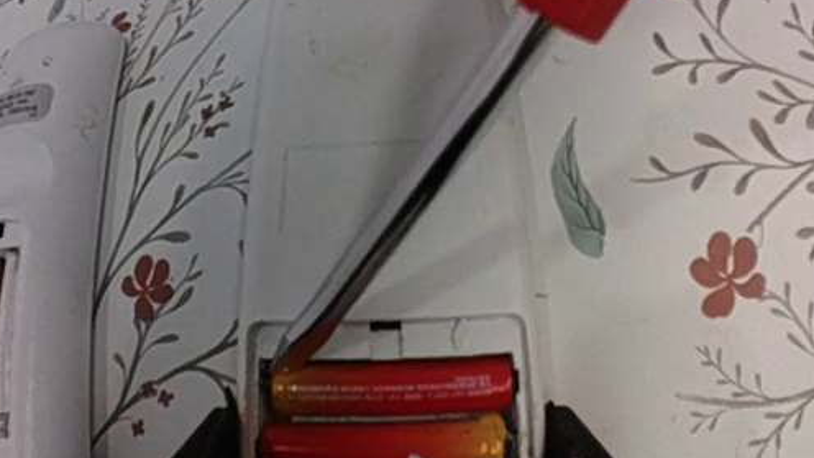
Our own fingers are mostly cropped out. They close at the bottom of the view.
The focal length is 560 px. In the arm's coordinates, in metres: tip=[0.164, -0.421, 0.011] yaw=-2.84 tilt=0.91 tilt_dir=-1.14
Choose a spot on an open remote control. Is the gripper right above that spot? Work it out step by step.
Open remote control: at (394, 96)
Spot straight below the gripper: (390, 436)
Offset right in the image ≈ 0.002 m
Offset up in the image ≈ 0.064 m
Image right, in the arm's axes = (cos(yaw), sin(yaw)) = (cos(-2.84), sin(-2.84)) = (-0.955, -0.297)
Image up, in the arm's axes = (-sin(yaw), cos(yaw)) = (0.297, -0.955)
Move = offset right * image right + offset up * image up = 0.002 * (-0.955, -0.297) + 0.064 * (0.297, -0.955) = (0.017, -0.062) m
Target = tip + move = (0.164, -0.421) + (0.017, -0.062) = (0.181, -0.483) m
Distance to move = sqrt(0.017^2 + (-0.062)^2) = 0.064 m
Lined up (within 0.02 m)? 0.064 >= 0.02, so no
